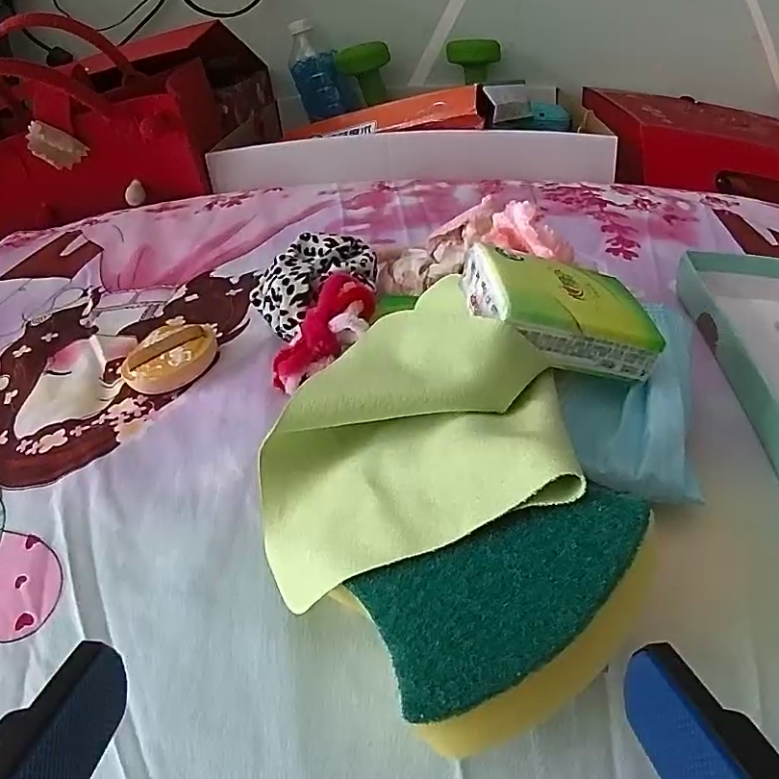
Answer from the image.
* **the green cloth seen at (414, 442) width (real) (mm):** 107
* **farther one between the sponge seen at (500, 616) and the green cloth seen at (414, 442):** green cloth
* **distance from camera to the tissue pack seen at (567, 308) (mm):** 179
